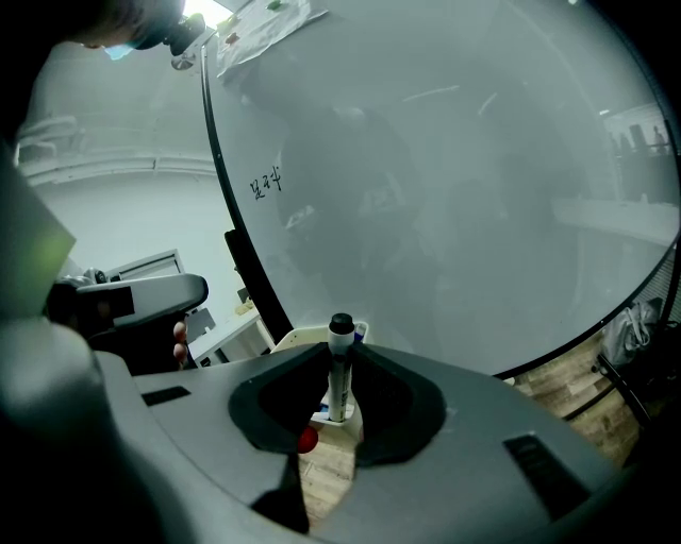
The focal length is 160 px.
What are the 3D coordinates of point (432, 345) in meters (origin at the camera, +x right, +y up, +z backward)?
(0.107, -0.091, -0.164)

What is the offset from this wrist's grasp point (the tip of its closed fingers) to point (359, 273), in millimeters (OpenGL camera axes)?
(25, 48, -59)

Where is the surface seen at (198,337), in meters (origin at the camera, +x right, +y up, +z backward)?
(-1.495, -0.720, -1.281)

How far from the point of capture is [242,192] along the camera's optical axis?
180mm

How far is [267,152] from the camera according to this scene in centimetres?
15.3

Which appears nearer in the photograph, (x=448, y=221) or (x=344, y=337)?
(x=344, y=337)

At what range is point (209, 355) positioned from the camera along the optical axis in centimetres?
100.2

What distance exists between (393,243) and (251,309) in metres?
1.994

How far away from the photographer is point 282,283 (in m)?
0.203

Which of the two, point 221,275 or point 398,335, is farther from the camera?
point 221,275

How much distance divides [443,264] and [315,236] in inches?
5.13

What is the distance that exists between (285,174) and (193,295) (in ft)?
0.482

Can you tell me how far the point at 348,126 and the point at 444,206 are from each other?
0.115 meters

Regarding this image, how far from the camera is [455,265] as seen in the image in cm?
13.2

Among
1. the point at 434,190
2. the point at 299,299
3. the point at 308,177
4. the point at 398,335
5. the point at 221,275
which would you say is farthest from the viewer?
the point at 221,275

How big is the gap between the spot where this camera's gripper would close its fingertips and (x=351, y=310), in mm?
78

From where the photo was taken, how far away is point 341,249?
16.3 cm

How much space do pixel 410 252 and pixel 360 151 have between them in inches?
4.12

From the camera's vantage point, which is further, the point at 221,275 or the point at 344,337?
the point at 221,275

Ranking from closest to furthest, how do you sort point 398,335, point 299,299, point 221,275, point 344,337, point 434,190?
point 344,337, point 434,190, point 398,335, point 299,299, point 221,275

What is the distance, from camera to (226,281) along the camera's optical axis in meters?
1.875

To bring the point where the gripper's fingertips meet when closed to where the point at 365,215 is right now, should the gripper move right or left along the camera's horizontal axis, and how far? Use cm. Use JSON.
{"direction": "right", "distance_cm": 3.0}

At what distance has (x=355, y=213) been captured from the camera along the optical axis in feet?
0.483

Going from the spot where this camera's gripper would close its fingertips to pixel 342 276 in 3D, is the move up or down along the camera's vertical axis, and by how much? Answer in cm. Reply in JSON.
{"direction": "up", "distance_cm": 4.4}

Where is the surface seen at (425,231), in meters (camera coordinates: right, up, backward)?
(0.075, 0.034, -0.133)

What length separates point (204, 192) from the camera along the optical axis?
181.3cm

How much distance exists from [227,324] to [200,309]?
1.360 feet
